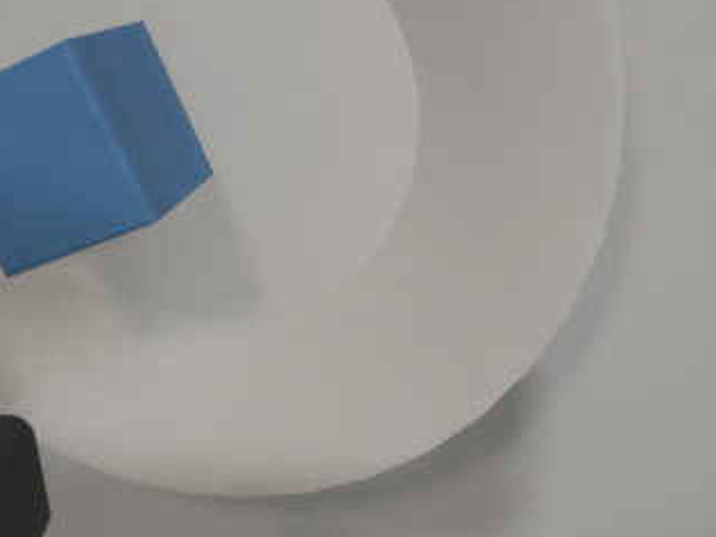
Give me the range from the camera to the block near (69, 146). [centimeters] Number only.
13.6

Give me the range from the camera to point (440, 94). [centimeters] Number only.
15.5

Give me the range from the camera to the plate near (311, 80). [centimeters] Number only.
16.0

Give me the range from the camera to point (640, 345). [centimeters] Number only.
17.4

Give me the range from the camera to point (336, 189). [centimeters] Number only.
16.8

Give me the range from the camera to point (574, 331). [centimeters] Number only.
17.6

